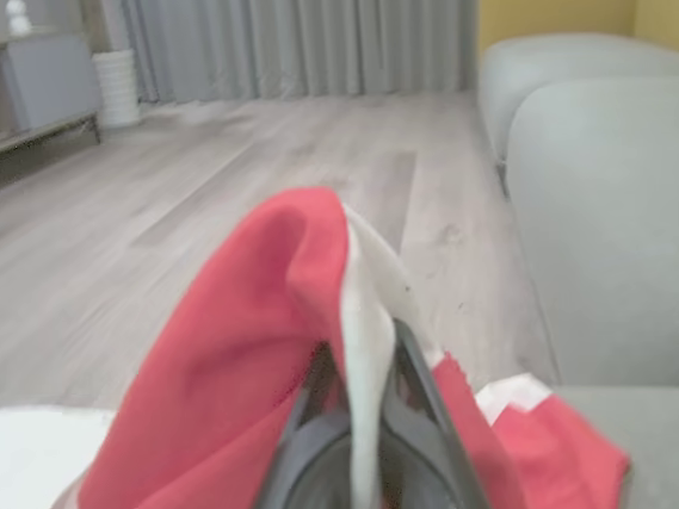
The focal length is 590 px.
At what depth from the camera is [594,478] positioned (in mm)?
233

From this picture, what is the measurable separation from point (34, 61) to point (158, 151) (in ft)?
1.83

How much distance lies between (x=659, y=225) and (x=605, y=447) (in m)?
0.40

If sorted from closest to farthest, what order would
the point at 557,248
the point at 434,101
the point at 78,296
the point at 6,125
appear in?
the point at 557,248, the point at 78,296, the point at 6,125, the point at 434,101

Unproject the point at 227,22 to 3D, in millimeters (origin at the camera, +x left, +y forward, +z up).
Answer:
(649, 3524, 1355)

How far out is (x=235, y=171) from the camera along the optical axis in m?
2.20

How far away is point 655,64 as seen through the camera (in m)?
1.51

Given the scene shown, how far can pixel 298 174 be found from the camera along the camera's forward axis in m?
2.06

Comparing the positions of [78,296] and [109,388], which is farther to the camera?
[78,296]

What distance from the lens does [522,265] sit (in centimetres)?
128.6

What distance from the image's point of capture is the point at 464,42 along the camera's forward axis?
337.1 centimetres

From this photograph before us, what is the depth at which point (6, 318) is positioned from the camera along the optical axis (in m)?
1.26

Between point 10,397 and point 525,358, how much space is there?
2.878 feet

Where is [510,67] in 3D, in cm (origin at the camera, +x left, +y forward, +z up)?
(-52.8, 181.6, 57.8)

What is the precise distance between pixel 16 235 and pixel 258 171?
82.0 centimetres

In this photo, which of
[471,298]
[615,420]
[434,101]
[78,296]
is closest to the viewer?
[615,420]

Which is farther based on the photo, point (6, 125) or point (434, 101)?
point (434, 101)

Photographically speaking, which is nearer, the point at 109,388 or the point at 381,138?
the point at 109,388

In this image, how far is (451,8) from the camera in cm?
332.0

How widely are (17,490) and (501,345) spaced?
0.89 metres

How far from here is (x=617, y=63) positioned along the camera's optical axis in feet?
5.08

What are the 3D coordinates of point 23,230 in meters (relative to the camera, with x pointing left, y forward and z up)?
(0.936, 1.770, 0.069)

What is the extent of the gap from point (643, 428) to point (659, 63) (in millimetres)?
1529
